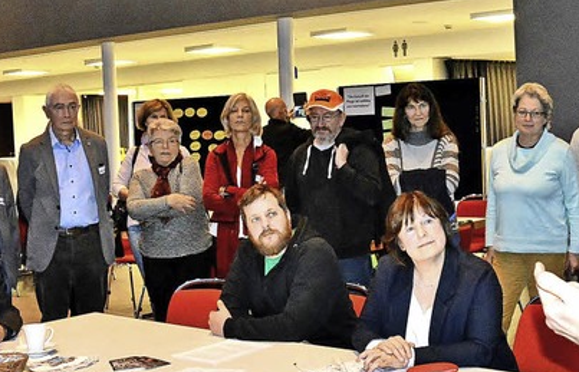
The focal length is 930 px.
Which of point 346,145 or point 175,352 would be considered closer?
point 175,352

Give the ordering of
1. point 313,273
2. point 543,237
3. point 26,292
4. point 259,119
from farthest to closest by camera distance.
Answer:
1. point 26,292
2. point 259,119
3. point 543,237
4. point 313,273

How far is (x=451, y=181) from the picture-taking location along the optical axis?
5191 millimetres

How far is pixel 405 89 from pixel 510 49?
7756mm

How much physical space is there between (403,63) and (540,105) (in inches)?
324

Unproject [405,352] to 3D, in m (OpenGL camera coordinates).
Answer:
(0.36, -0.52, -2.85)

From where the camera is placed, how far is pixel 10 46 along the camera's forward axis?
11.7m

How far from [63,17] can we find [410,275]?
850cm

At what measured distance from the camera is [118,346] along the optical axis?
346cm

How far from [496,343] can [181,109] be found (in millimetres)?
9685

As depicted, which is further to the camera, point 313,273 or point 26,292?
point 26,292

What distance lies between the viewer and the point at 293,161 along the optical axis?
5301mm

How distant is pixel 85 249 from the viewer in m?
5.48

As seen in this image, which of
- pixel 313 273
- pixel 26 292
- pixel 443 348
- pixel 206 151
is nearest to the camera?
pixel 443 348

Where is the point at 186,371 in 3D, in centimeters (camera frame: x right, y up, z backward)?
(-33, -59, -300)

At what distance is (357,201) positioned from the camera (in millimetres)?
5088

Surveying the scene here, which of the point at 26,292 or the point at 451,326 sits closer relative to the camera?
the point at 451,326

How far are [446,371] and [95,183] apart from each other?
131 inches

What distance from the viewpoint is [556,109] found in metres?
7.18

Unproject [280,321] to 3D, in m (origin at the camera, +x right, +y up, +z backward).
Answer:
(-0.03, -0.51, -3.51)

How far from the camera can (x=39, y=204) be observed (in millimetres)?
5466

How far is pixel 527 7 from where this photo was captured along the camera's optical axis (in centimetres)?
730

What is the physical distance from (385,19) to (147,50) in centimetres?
373
